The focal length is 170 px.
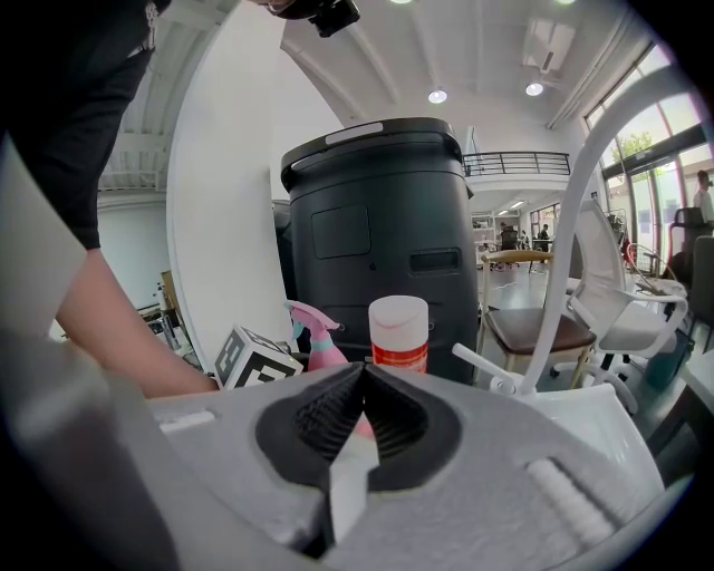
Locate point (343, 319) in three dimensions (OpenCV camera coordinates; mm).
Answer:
(-45, 105, 464)

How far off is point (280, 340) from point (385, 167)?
1.735ft

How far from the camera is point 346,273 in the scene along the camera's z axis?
0.433 m

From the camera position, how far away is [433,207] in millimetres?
355

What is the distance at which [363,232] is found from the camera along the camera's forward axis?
40.0 cm

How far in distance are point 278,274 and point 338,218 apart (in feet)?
0.735

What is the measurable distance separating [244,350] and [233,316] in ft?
0.835

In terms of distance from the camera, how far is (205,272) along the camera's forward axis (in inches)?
10.70

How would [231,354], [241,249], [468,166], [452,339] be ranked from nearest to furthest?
1. [231,354]
2. [241,249]
3. [452,339]
4. [468,166]

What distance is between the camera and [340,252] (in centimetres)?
42.6

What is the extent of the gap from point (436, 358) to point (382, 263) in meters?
0.299

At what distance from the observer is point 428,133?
28.4 cm

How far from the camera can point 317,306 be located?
0.486 meters

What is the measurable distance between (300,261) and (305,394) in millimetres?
454

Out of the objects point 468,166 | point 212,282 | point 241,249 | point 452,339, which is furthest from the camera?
point 468,166

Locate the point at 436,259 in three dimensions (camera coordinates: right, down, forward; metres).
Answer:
(0.183, -0.053, 0.373)

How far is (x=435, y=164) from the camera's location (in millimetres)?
336

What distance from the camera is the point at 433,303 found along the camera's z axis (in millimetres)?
392

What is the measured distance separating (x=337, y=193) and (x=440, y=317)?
0.407m

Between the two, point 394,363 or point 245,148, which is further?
point 245,148

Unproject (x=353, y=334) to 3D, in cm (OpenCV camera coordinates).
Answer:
(-1.7, 14.7, 46.3)

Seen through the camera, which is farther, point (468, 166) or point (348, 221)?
point (468, 166)

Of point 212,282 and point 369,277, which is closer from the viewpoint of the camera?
point 212,282
